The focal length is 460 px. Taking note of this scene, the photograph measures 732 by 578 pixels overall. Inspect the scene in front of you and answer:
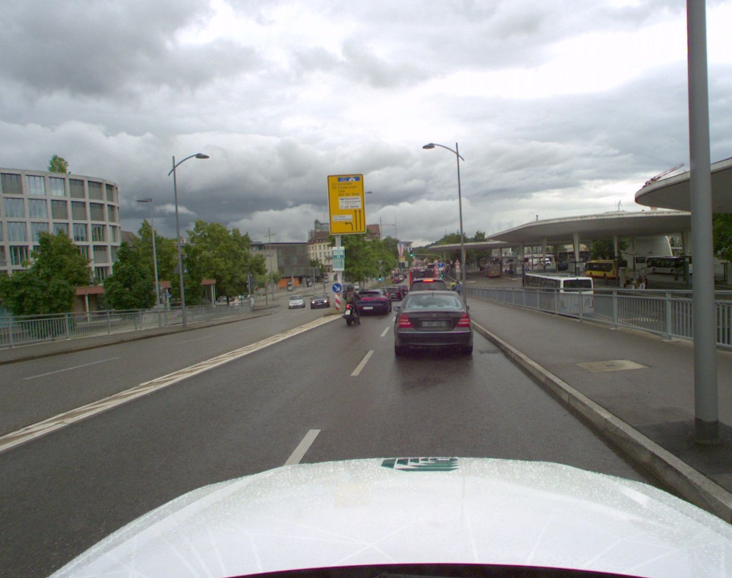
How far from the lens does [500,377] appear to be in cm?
743

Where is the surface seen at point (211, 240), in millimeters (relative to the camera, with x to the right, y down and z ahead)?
(-19296, -6197, 61697)

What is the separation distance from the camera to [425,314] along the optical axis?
920 cm

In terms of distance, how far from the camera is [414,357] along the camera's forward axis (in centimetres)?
968

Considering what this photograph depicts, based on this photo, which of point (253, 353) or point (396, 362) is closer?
point (396, 362)

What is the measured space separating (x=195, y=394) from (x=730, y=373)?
7.24m

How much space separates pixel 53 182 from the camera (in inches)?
3142

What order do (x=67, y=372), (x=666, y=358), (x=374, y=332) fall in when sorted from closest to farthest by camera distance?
1. (x=666, y=358)
2. (x=67, y=372)
3. (x=374, y=332)

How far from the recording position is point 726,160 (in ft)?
44.2

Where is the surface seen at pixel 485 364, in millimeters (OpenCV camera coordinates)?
(2292, 1396, 8507)

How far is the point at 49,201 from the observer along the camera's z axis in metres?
79.2

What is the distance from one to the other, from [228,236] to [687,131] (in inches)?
2414

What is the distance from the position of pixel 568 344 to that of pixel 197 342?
460 inches

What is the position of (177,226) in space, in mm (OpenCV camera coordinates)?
(-9280, -3118, 24356)

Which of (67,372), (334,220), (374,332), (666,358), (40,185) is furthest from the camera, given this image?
(40,185)

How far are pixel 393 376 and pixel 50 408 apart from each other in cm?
489

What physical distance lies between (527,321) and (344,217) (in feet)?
56.3

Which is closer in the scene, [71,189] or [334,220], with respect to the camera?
[334,220]

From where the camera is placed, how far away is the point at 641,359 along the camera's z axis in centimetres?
697

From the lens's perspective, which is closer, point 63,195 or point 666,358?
point 666,358

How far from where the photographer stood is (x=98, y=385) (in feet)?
27.9

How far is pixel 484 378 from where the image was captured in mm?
7308

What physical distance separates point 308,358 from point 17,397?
4.73 metres
